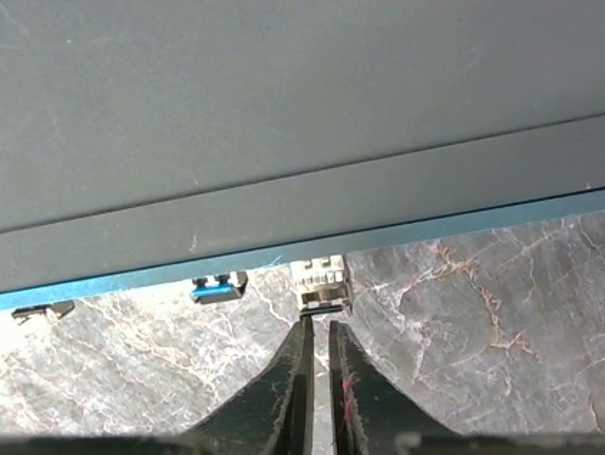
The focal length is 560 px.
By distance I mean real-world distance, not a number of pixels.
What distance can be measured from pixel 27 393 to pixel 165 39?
0.522 feet

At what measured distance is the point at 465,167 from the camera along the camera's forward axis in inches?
4.77

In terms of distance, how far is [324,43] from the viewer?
119mm

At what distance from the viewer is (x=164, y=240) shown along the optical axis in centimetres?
13.7

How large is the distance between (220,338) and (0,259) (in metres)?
0.076

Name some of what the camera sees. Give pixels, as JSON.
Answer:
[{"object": "small clear plug", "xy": [323, 282]}]

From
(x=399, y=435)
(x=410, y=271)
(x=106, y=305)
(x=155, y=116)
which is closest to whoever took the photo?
(x=399, y=435)

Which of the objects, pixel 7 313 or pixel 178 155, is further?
pixel 7 313

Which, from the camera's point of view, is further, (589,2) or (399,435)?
(589,2)

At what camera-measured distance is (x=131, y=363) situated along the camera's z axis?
205 mm

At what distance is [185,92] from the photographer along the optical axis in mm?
127

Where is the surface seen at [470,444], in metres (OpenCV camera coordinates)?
(0.012, 0.015, 0.038)

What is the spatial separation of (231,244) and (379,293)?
0.065 meters

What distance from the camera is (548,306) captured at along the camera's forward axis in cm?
17.3

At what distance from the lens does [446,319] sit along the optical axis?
17.9 cm

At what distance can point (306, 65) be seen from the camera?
12.1 cm

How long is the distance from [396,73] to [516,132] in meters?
0.028

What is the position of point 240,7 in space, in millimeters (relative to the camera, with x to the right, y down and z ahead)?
(-13, -46, 120)
